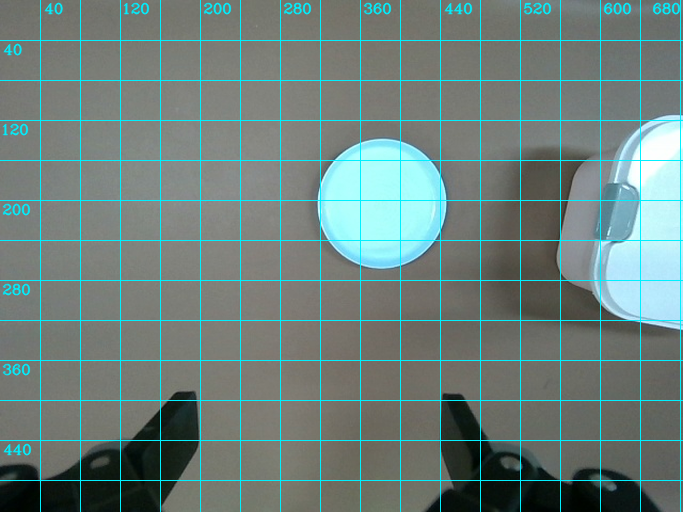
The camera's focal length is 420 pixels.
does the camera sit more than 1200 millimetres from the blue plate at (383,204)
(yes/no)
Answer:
no
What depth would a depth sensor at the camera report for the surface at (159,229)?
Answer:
617 millimetres
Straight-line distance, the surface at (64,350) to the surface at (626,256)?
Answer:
789 millimetres
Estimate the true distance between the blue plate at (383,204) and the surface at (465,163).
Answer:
136 millimetres
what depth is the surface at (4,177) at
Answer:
605 millimetres
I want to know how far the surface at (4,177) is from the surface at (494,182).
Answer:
725 millimetres
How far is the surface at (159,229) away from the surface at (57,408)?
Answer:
330 millimetres
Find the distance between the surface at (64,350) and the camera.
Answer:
636 millimetres
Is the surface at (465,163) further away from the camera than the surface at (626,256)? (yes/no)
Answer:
yes
